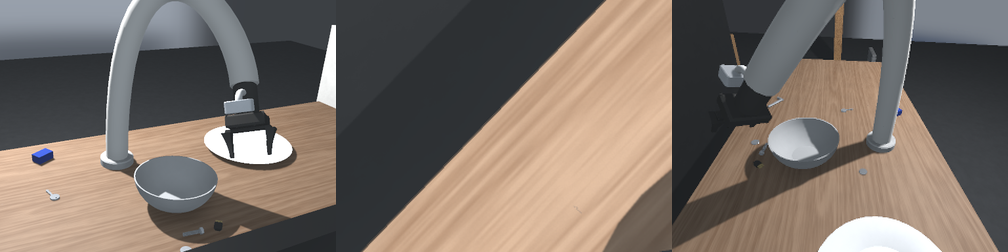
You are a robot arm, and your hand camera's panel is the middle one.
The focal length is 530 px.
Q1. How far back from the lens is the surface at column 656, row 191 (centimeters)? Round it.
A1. About 25 cm.

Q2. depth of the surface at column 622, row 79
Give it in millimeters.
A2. 272 mm from the camera.

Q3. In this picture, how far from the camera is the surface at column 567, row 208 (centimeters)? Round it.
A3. Roughly 25 cm.

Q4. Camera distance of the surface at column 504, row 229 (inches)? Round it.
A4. 10 in, roughly.

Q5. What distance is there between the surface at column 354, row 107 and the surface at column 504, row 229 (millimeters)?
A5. ~406 mm

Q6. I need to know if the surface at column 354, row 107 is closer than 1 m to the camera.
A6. yes

